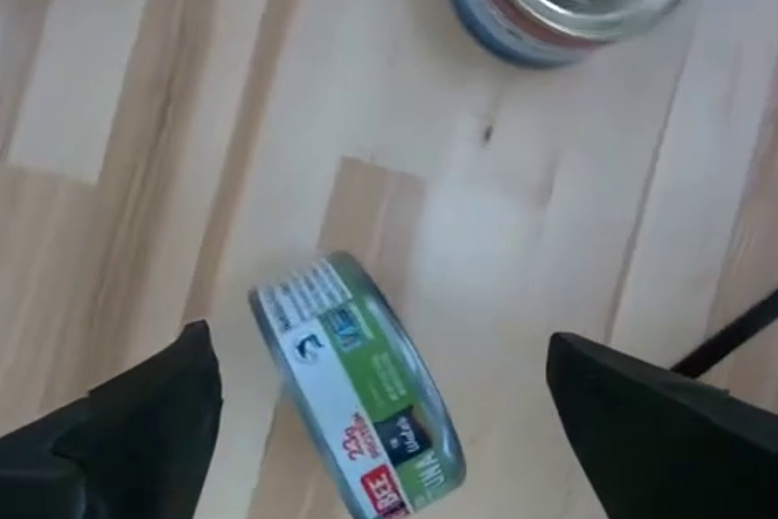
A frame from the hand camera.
If the end effector should aim straight at the ringed lid, what in-plane move is needed?
(A) 8 cm right and 7 cm down
(B) 8 cm left and 7 cm down
(C) 8 cm left and 7 cm up
(D) 8 cm right and 7 cm up
D
how much further forward from the jaw tips to the ringed lid
(A) 6 cm
(B) 11 cm
B
Need to align with the tuna tin at [361, 388]: what's my horizontal and vertical correction?
(A) 1 cm left and 2 cm down
(B) 1 cm left and 2 cm up
A
How much farther forward along the gripper's pointing direction is the tuna tin at [361, 388] than the fingertips?
(A) 3 cm
(B) 2 cm
B
